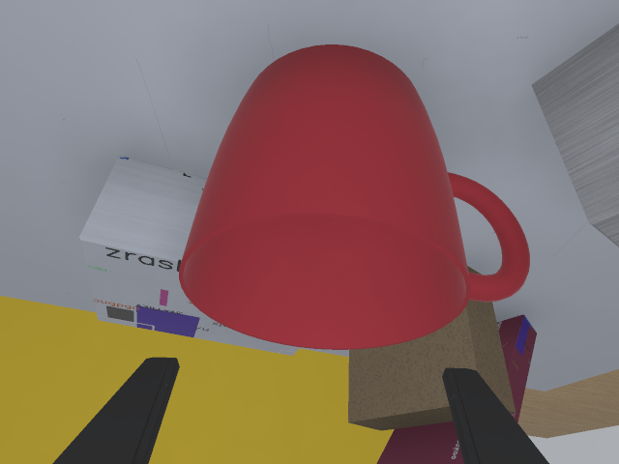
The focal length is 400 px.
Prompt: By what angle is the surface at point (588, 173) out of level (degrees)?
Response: 90 deg

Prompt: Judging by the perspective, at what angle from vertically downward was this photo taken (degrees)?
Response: 54 deg

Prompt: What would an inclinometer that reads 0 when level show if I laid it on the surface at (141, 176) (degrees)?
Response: 90 deg

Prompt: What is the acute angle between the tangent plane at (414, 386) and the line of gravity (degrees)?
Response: 0 deg

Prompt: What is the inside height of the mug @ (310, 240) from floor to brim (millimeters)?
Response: 79 mm

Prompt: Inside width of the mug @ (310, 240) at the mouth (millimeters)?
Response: 90 mm

